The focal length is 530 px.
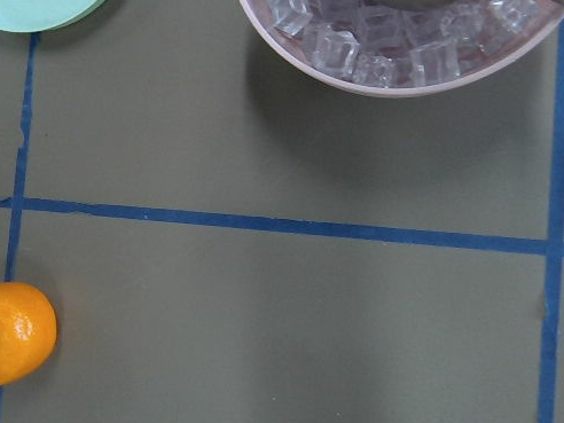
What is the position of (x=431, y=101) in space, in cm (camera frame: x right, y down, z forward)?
(10.5, -7.8, 37.7)

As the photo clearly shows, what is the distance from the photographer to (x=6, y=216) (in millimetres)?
428

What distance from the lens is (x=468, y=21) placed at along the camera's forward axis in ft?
1.049

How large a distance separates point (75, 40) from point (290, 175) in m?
0.212

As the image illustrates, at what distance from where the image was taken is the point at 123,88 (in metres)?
0.414

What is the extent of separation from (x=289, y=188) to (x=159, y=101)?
0.124 m

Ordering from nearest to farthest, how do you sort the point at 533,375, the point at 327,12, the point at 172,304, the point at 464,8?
the point at 464,8
the point at 327,12
the point at 533,375
the point at 172,304

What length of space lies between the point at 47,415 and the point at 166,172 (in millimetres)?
215

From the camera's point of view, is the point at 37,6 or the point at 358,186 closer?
the point at 358,186

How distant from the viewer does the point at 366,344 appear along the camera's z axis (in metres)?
0.380

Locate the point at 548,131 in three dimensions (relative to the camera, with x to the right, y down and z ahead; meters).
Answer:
(0.179, -0.054, 0.364)

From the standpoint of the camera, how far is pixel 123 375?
1.339 ft

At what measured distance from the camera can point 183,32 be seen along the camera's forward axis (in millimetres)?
407

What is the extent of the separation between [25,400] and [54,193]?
6.61 inches

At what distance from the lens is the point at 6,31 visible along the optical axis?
433 mm

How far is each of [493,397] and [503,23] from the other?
0.788ft

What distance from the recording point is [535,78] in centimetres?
36.6

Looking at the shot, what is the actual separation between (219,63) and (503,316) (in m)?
0.271

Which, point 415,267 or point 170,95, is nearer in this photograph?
point 415,267

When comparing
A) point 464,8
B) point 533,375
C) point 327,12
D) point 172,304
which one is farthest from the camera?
point 172,304

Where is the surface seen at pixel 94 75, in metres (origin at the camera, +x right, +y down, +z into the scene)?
(-0.152, -0.111, 0.418)

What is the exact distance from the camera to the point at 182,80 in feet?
1.333

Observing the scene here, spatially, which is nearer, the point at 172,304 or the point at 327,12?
the point at 327,12
